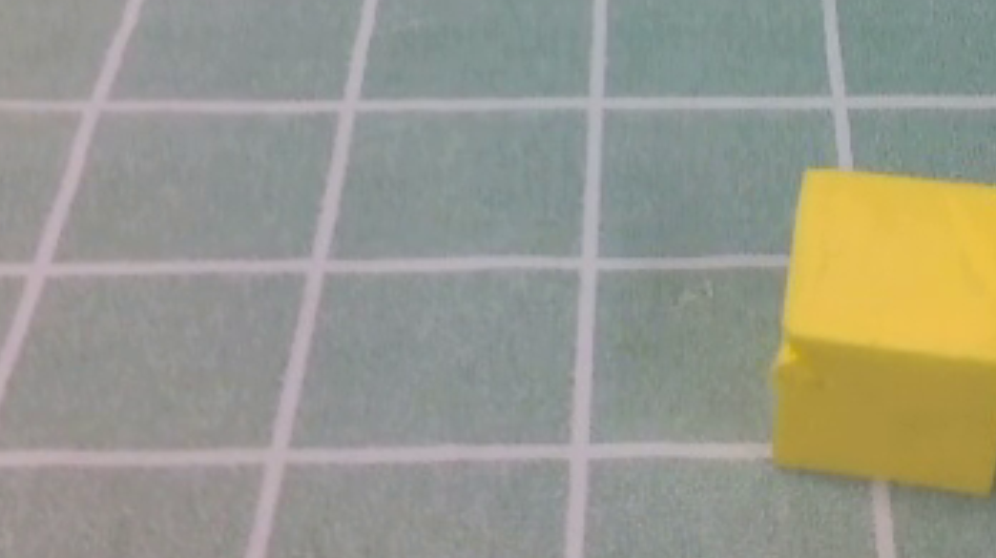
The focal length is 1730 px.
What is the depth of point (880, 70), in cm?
35.0
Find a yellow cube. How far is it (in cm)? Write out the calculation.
Location: (900, 321)
Opposite edges: (878, 478), (922, 178)
Apparent size = sqrt((922 - 878)^2 + (478 - 178)^2) = 303 px
True size ≈ 4.8 cm
Distance from the camera = focal length * true size / apparent size = 1730 * 4.8 / 303 = 27.4 cm
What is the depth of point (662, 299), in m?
0.30
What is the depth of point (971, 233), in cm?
26.9
